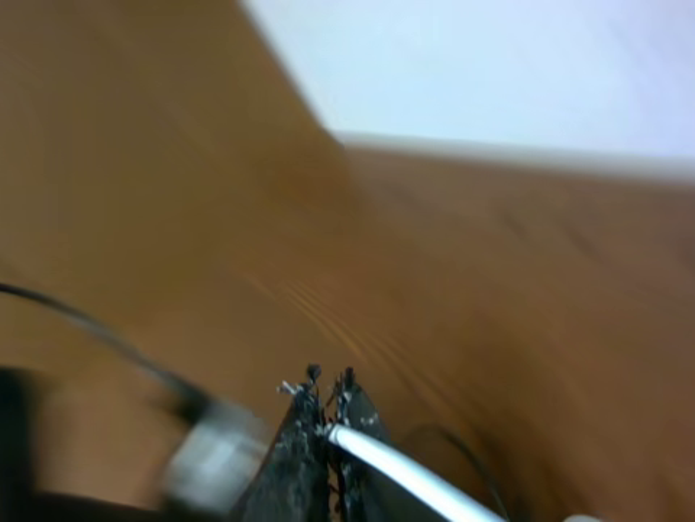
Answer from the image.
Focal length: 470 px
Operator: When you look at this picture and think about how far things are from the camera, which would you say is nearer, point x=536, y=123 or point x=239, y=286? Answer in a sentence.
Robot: The nearer one is point x=536, y=123.
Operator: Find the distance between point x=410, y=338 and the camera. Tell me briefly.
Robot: Estimated at 0.492 m.
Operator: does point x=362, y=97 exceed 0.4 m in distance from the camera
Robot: yes
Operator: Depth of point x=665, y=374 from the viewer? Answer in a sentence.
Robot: It's 0.354 m away.
